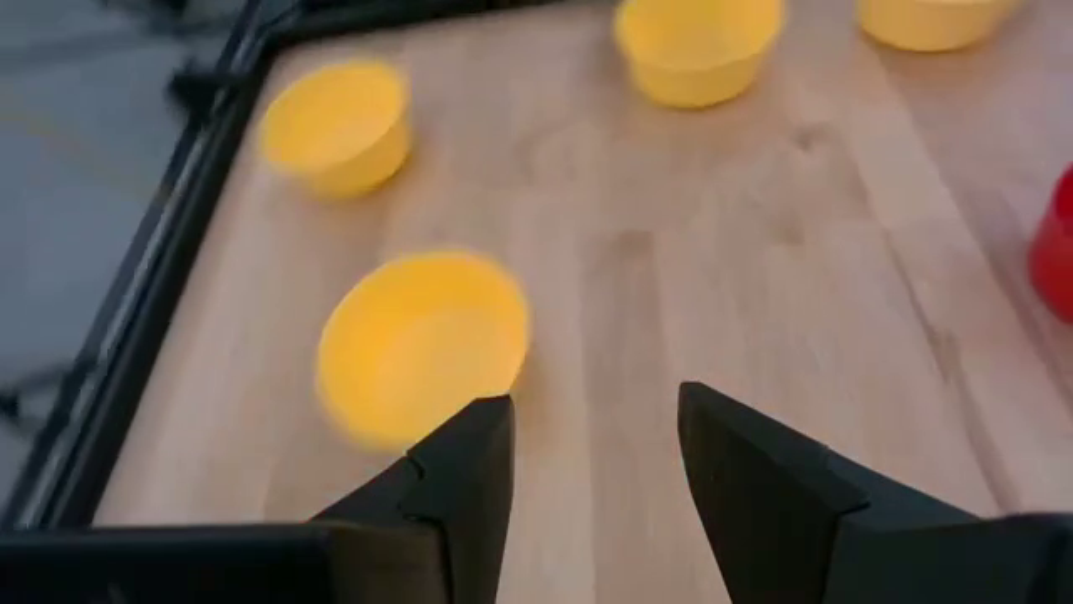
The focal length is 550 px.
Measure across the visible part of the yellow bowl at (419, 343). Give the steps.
True size ≈ 12.1 cm
Edge pixels: (319, 398), (519, 285)
Size in pixels = √((519 − 319)² + (398 − 285)²) = 230 px
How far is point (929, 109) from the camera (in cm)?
37.1
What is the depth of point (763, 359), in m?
0.301
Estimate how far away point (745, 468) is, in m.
0.077
